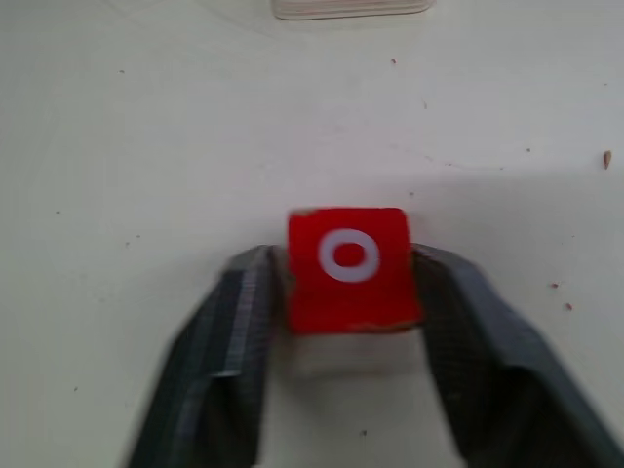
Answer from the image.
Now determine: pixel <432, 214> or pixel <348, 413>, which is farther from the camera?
pixel <432, 214>
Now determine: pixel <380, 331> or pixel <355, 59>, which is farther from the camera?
pixel <355, 59>
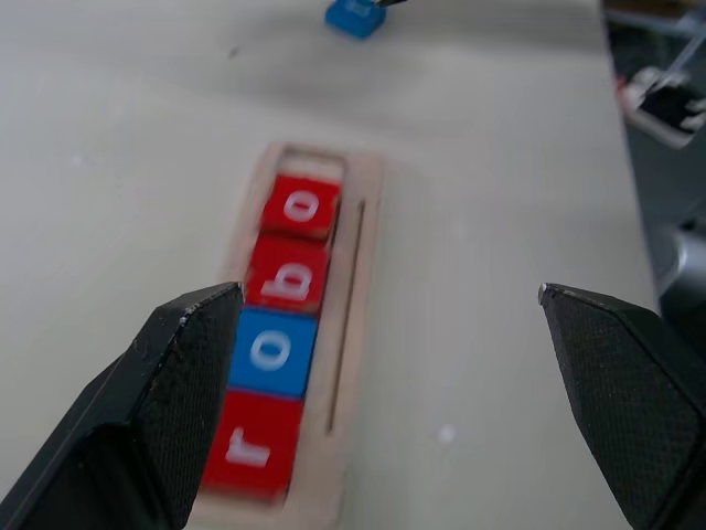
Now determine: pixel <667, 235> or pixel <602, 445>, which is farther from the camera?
pixel <667, 235>
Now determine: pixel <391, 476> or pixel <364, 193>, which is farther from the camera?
pixel <364, 193>
